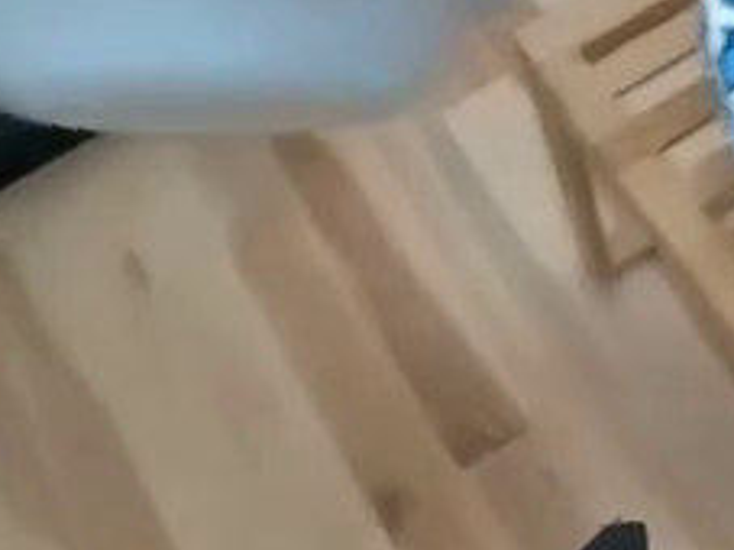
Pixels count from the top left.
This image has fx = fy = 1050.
Between pixel (260,156) and pixel (570,118), the one more in the foreground is pixel (570,118).
The distance separating pixel (570,118) and pixel (101,344) is roughly 12 inches.
Looking through the camera, pixel (224,444) is about 21 inches away.
Between pixel (101,344) and pixel (612,37), the one closer to the camera is pixel (612,37).
